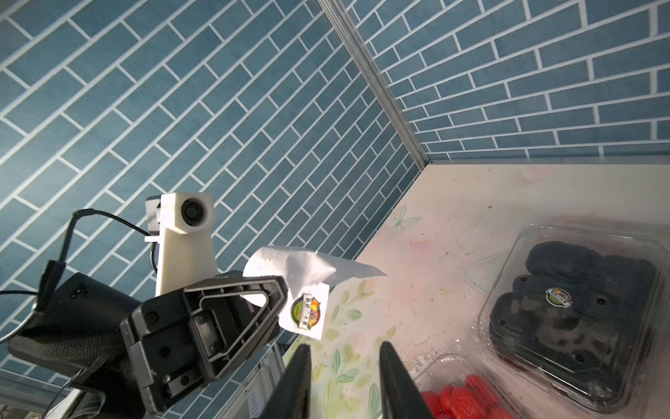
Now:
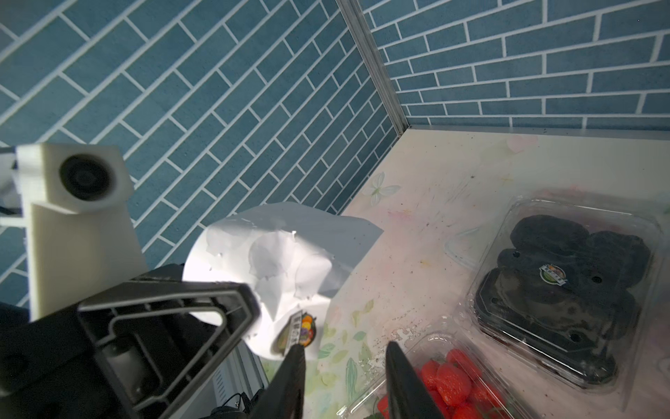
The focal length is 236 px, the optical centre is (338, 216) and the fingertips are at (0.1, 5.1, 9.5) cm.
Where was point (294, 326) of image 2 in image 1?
[306, 305]
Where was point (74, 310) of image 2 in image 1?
[181, 291]
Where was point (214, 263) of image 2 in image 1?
[263, 264]
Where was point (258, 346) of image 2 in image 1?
[284, 321]
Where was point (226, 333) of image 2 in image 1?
[267, 309]
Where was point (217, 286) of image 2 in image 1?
[264, 277]
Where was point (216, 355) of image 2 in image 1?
[260, 326]
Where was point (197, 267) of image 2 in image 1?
[253, 266]
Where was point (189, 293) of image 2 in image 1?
[247, 282]
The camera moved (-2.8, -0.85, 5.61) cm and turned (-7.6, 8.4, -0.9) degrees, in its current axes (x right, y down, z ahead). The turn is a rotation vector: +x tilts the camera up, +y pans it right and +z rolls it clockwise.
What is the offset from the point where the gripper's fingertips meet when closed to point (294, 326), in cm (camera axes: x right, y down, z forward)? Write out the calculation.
Match in image 1: (306, 305)
Lens distortion: small
Corrected for the turn = (306, 305) rotated by (7.6, -8.4, 0.9) degrees = (271, 272)
Disparity in y = 272 - 326 = -54 px
Pixels from centre = 272 - 216 = 56 px
Depth = (focal length * move down - pixels from centre * move ahead) / disparity = (236 * (-0.85) - 56 * 5.61) / (-54) = (-200.6 - 314.16) / (-54) = -514.76 / (-54) = 9.5 cm
Right of the camera: about -1.8 cm
Down from the camera: about 4.1 cm
From the fingertips = (right, down, depth) - fingertips = (-1.8, 4.1, 9.5) - (0.1, 5.1, 9.5) = (-1.9, -1.0, 0.0) cm
Between the fingers? yes
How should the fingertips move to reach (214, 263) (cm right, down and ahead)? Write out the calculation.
Match in image 1: (263, 264)
Lens distortion: small, but non-square pixels can throw off triangulation
Depth: about 10.1 cm
Right of the camera = (x - centre x) * depth / focal length = (214 - 338) * 10.1 / 236 = -5.3 cm
Down from the camera = (y - centre y) * depth / focal length = (263 - 216) * 10.1 / 236 = 2.0 cm
From the fingertips = (right, down, depth) - fingertips = (-5.3, 2.0, 10.1) - (0.1, 5.1, 9.5) = (-5.4, -3.1, 0.6) cm
Between the fingers? no
